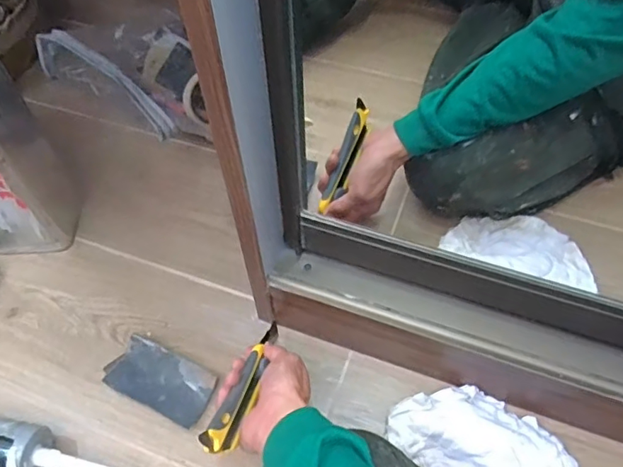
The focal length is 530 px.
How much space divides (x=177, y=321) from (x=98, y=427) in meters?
0.141

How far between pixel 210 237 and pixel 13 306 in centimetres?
25.5

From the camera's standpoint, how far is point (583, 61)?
54.7 centimetres

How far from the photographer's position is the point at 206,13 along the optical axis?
29.3 cm

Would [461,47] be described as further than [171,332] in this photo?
Yes

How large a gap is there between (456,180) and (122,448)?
47.4 centimetres

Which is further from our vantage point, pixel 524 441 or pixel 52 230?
pixel 52 230

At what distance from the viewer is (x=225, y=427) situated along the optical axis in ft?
1.522

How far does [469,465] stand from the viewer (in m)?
0.523

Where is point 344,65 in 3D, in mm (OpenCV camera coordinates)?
(57, -291, 919)

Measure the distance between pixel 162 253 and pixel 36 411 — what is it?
23.1 centimetres

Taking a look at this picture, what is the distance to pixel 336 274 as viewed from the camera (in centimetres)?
55.1

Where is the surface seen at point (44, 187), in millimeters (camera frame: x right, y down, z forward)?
(-326, -57, 643)

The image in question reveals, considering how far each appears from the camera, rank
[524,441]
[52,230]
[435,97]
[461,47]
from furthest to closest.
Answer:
[461,47] → [52,230] → [435,97] → [524,441]

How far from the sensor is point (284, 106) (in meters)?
0.392

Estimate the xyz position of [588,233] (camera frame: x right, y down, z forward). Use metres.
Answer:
(0.353, -0.001, 0.683)

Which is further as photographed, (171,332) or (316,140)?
(316,140)

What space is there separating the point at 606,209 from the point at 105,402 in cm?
67.8

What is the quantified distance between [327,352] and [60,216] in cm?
38.2

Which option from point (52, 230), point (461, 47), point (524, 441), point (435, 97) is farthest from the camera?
point (461, 47)

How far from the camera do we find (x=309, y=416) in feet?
1.414

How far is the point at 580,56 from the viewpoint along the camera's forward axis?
54.6 centimetres

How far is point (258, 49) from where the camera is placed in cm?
35.7
